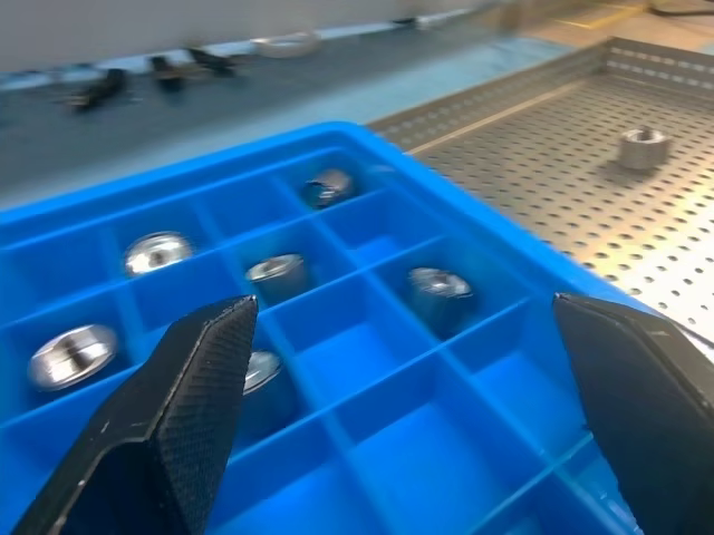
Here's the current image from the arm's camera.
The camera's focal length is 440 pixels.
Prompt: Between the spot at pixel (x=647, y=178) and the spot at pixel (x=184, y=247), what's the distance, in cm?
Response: 35 centimetres

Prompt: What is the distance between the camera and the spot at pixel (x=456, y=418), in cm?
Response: 17 centimetres

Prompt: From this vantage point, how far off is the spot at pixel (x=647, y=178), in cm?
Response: 34 centimetres

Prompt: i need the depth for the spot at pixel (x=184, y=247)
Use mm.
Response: 235 millimetres

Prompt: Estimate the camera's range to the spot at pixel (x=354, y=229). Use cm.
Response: 26 centimetres

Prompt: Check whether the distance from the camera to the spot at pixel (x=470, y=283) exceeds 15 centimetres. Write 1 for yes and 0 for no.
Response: 1

